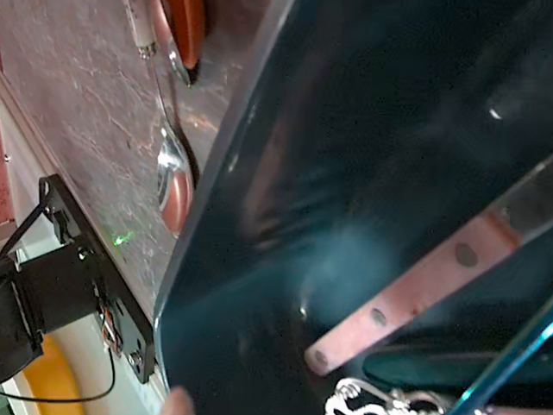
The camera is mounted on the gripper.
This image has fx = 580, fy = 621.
1. Of the two, the surface at x=23, y=147 and the surface at x=326, y=132, which one is farther back?
A) the surface at x=23, y=147
B) the surface at x=326, y=132
A)
2. What is the depth separation between the surface at x=105, y=70 and the surface at x=65, y=75, the farther of the two?
A) 3.4 cm
B) 6.5 cm
B)
3. Find the depth of the surface at x=284, y=12.
A) 10.7 cm
B) 5.8 cm
A)
4. What's the distance to the surface at x=295, y=387 from the camera position?
A) 6.5 cm
B) 16.1 cm
C) 25.3 cm
D) 10.2 cm
C)
5. Along the viewing direction, how far away is the surface at x=481, y=272?
A) 24.0 cm
B) 7.8 cm
C) 11.3 cm
D) 16.5 cm
D)
6. Could you tell me how far apart the surface at x=23, y=147 and the surface at x=295, y=387 really are?
A) 79.0 cm
B) 127.3 cm
C) 205.1 cm
D) 49.1 cm
D)
